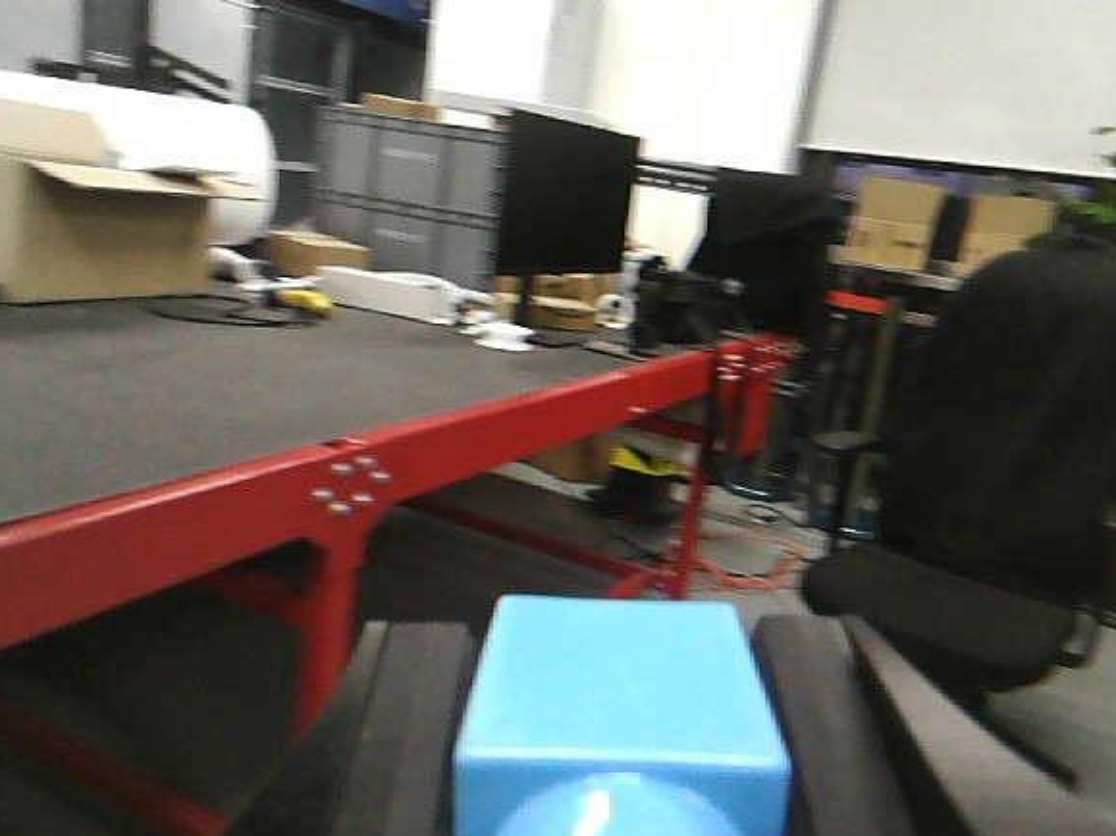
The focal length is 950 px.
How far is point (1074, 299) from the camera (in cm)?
216.7
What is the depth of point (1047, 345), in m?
2.213
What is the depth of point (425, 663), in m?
0.102
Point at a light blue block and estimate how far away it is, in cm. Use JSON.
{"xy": [629, 707], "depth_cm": 8.9}
